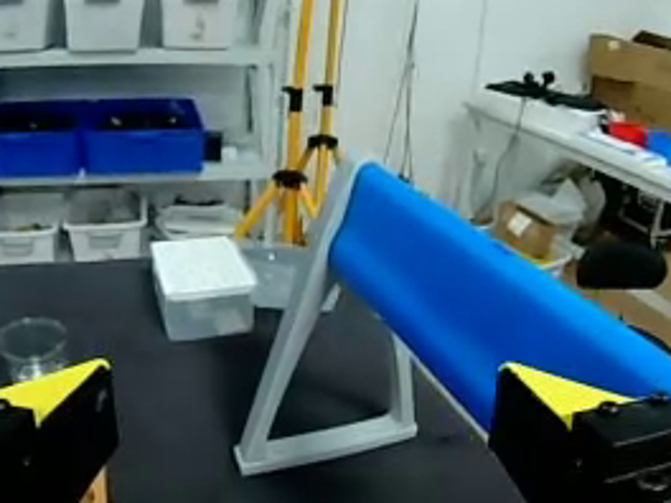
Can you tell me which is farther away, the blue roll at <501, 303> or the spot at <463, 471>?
The spot at <463, 471>.
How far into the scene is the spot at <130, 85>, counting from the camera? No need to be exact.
211 centimeters.
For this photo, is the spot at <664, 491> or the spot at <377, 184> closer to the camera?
The spot at <664, 491>.
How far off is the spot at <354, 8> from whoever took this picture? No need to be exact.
232 centimeters.
